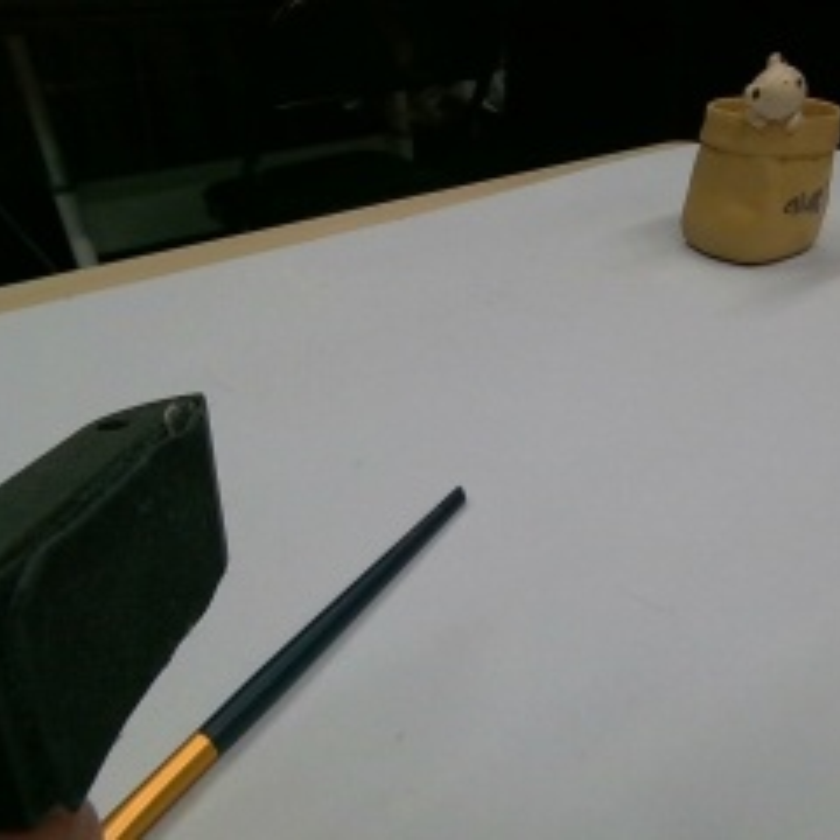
Were the photo reflected across its horizontal midline, where would the pot seen at x=761, y=173 end up, left or right? Answer in JSON. -> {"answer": "right"}
Suppose the lens faces north horizontally: is the pot seen at x=761, y=173 more to the west or east of the image centre? Answer in JSON. -> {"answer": "east"}
